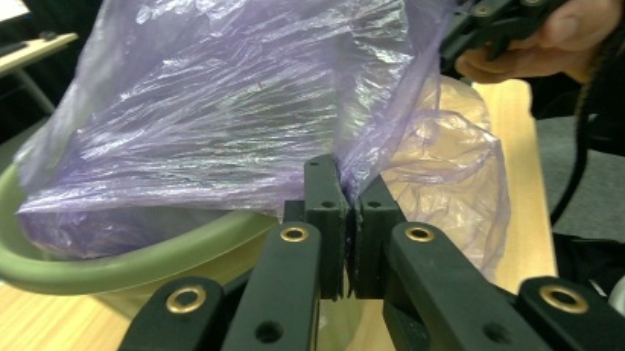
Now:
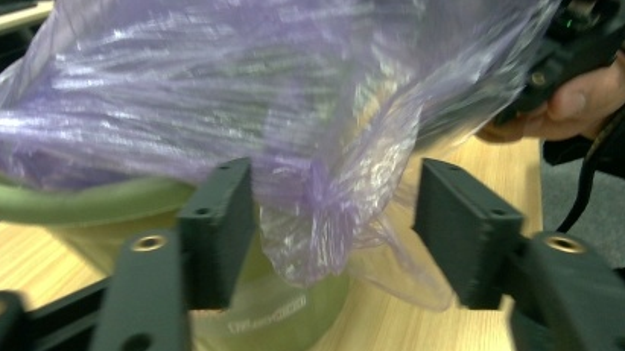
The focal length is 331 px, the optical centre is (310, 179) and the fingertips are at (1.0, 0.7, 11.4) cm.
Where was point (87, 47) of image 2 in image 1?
[101, 116]
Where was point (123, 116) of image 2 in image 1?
[148, 168]
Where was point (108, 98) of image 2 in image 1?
[131, 155]
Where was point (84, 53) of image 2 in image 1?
[100, 122]
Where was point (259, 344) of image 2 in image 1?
out of view
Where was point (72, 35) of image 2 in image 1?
[88, 106]
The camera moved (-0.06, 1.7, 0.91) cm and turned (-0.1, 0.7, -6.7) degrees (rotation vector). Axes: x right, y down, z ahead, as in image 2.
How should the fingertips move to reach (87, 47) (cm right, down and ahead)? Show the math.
Same point in image 1: (101, 116)
Lens distortion: small
Corrected for the turn = (101, 116) rotated by (0.1, -0.7, 6.7) degrees = (104, 91)
Shift in y = 91 - 47 = 44 px
Pixels from centre = 91 - 179 = -88 px
Depth = (focal length * move down - pixels from centre * move ahead) / shift = (331 * 1.7 - (-88) * 0.91) / 44 = (562.7 - (-80.08)) / 44 = 642.78 / 44 = 14.6 cm
Right of the camera ≈ -10.0 cm
Down from the camera ≈ -5.9 cm
From the fingertips = (right, down, depth) - fingertips = (-10.0, -5.9, 14.6) - (1.0, 0.7, 11.4) = (-11.0, -6.6, 3.2) cm
Would closing now pinch that exact spot? no
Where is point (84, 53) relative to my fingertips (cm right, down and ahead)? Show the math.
Same point in image 1: (100, 122)
Lens distortion: small
Corrected for the turn = (100, 122) rotated by (0.1, -0.7, 6.7) degrees = (102, 96)
Shift in y = 96 - 53 = 43 px
Pixels from centre = 96 - 179 = -83 px
Depth = (focal length * move down - pixels from centre * move ahead) / shift = (331 * 1.7 - (-83) * 0.91) / 43 = (562.7 - (-75.53)) / 43 = 638.23 / 43 = 14.8 cm
Right of the camera = (x - centre x) * depth / focal length = (84 - 310) * 14.8 / 331 = -10.1 cm
Down from the camera = (y - centre y) * depth / focal length = (53 - 179) * 14.8 / 331 = -5.6 cm
From the fingertips = (right, down, depth) - fingertips = (-10.1, -5.6, 14.8) - (1.0, 0.7, 11.4) = (-11.1, -6.3, 3.4) cm
Would closing now pinch that exact spot? no
